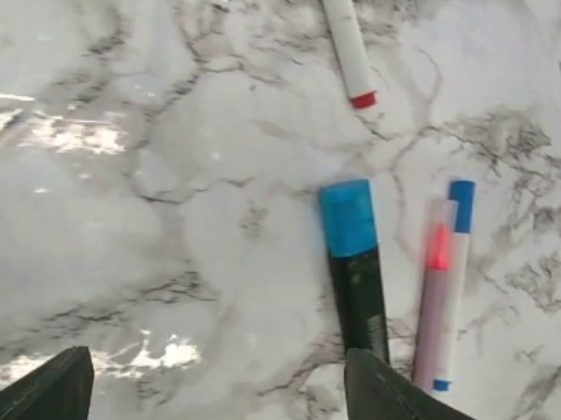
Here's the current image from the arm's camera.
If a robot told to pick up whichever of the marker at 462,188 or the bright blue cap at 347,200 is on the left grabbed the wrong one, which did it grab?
the marker
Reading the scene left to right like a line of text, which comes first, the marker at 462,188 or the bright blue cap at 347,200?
the bright blue cap
